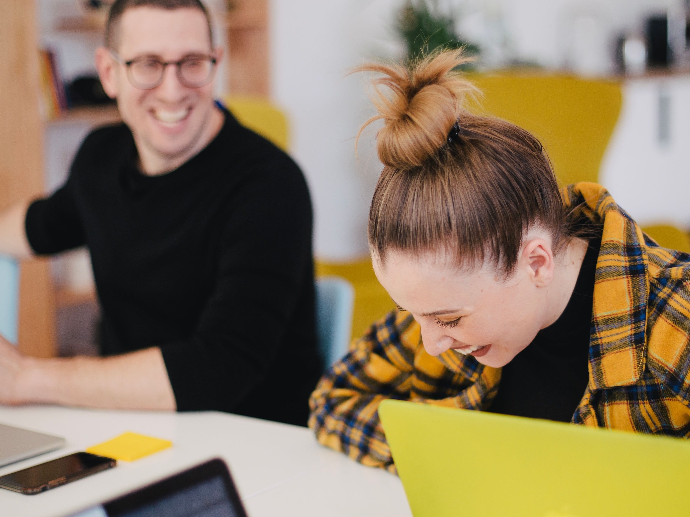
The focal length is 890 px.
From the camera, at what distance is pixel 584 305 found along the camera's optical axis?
3.41 feet

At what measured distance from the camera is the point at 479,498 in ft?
2.54

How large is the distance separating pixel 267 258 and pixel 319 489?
53 centimetres

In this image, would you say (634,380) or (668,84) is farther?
(668,84)

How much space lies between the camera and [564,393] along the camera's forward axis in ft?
3.53

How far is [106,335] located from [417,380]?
849 millimetres

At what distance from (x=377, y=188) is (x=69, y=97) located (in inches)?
96.1

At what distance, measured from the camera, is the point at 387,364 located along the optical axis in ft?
4.16

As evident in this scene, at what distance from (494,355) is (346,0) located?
3.46m

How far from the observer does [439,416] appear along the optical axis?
2.49ft

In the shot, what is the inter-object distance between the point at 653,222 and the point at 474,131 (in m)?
2.48

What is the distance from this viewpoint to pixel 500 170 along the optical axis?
93 cm

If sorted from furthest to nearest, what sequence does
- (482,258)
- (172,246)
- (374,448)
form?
(172,246)
(374,448)
(482,258)

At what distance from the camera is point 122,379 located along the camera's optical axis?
1354mm

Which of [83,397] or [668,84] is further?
[668,84]

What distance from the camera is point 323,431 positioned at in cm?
120

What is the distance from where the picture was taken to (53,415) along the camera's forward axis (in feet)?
4.41

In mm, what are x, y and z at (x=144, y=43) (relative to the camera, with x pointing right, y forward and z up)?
(-363, 1635, 390)

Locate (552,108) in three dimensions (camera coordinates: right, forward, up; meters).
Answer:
(0.76, 3.21, 0.55)

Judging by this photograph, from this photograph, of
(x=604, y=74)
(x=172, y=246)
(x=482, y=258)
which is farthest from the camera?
(x=604, y=74)

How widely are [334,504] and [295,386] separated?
0.62 metres

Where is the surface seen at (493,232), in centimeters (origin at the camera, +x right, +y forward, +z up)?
(16, 93, 3)

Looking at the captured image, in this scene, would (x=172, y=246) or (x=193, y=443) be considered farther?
(x=172, y=246)
